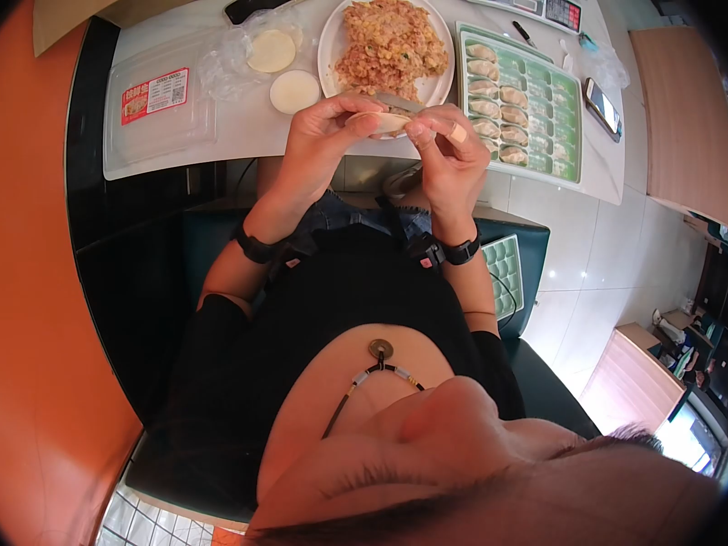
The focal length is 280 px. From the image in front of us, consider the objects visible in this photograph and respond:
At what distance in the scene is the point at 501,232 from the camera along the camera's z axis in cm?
80.3

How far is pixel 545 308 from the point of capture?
5.269 ft

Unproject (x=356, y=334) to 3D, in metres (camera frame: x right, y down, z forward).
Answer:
(-0.007, 0.056, 0.249)

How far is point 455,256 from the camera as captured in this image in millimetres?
353

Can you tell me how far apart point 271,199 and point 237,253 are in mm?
102

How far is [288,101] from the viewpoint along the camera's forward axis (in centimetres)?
33.7

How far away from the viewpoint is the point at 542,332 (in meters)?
1.677

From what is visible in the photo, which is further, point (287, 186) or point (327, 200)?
point (327, 200)

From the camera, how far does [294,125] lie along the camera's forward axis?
9.41 inches

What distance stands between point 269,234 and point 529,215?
1.432 metres

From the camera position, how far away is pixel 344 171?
1.114 metres

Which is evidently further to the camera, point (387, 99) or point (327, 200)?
point (327, 200)

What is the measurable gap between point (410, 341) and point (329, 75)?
1.248ft

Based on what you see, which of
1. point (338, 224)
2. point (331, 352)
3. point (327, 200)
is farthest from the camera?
point (327, 200)

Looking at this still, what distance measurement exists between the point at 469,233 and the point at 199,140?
1.421 feet

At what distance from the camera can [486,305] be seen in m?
0.408

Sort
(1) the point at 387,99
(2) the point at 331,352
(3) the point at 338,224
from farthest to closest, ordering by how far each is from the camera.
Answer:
(3) the point at 338,224 > (1) the point at 387,99 > (2) the point at 331,352

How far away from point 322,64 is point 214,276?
35.3 centimetres

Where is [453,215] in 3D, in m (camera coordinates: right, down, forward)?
(0.102, -0.065, 0.299)

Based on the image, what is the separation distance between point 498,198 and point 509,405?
48.62 inches

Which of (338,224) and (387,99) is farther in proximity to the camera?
(338,224)

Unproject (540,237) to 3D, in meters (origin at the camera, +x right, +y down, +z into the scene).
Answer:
(0.621, -0.127, 0.828)

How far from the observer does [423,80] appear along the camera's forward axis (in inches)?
14.18
